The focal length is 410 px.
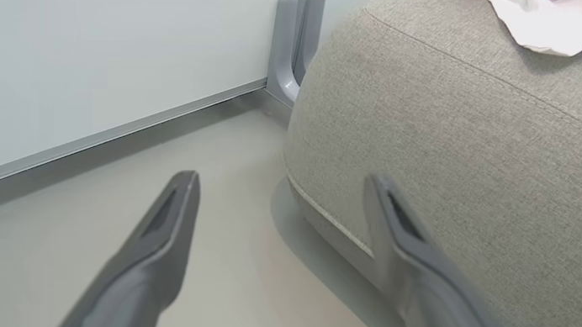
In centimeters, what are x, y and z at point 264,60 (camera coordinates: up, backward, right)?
(18.2, -71.8, -4.6)

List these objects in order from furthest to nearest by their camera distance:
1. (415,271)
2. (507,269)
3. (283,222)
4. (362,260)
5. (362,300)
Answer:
(283,222)
(362,300)
(362,260)
(507,269)
(415,271)

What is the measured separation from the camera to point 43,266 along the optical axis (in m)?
0.474

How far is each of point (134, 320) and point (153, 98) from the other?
57.0cm

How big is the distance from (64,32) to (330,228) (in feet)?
1.240

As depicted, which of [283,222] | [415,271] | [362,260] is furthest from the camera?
[283,222]

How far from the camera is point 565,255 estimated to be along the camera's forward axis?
0.294 meters

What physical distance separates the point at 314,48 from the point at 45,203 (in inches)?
20.42

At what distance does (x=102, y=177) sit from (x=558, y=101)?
0.561 m

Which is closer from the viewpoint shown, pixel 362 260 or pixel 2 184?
pixel 362 260

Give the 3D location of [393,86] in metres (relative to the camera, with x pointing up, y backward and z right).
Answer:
(0.068, -0.361, 0.089)

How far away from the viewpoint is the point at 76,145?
1.780ft

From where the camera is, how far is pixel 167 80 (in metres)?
0.591

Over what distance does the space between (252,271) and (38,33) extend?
0.375 meters

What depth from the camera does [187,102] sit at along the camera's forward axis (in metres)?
0.645

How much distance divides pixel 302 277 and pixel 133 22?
39.1cm

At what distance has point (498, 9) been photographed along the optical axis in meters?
0.363

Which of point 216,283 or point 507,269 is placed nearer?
point 507,269

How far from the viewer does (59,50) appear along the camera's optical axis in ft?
1.487

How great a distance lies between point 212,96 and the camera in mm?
676

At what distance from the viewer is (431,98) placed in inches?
13.45

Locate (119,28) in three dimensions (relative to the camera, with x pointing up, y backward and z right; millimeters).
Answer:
(168, -491, -212)
